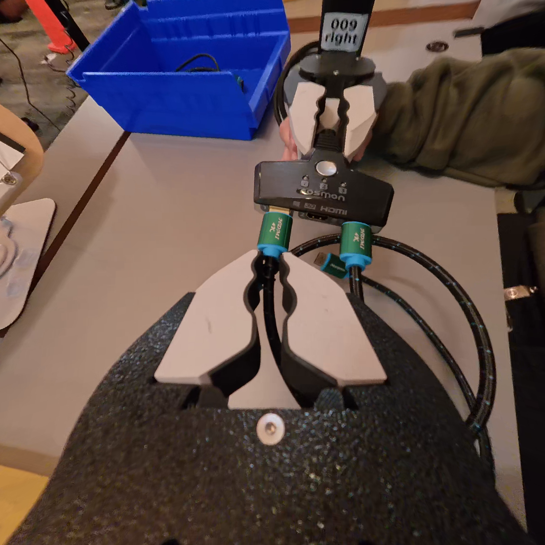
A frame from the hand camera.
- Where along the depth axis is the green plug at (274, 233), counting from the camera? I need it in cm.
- 14.1 cm.
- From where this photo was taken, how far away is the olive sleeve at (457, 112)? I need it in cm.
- 24.9 cm.
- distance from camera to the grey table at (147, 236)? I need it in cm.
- 33.7 cm.
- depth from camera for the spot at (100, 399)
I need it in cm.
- 5.8 cm.
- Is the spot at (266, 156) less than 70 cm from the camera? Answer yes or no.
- Yes.
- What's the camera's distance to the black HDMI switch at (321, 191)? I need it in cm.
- 15.4 cm.
